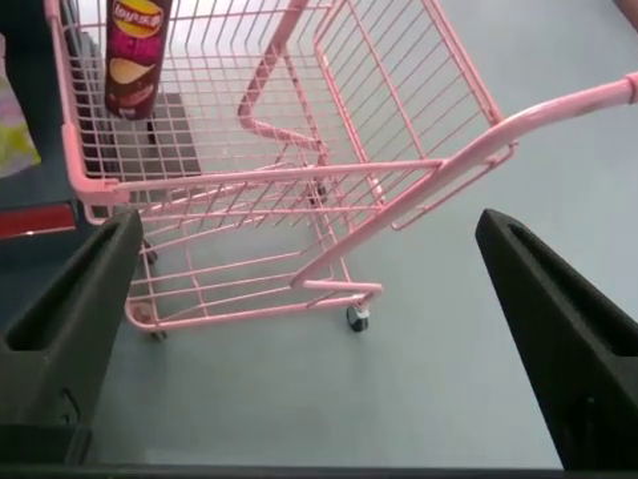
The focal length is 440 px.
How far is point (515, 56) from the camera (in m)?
1.88
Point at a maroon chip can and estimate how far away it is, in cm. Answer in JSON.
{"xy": [137, 53], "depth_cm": 48.8}
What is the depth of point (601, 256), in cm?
151.3
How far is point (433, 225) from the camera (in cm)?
138.1
